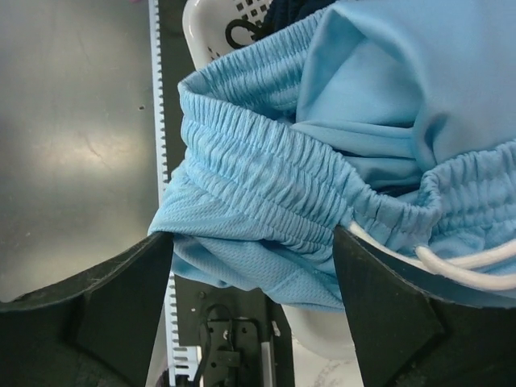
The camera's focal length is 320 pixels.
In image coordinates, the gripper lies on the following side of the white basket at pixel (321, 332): left.
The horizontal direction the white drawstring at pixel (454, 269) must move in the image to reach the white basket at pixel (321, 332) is left.
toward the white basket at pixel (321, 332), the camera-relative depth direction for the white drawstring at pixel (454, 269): farther
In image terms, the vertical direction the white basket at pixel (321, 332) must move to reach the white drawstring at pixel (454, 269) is up.
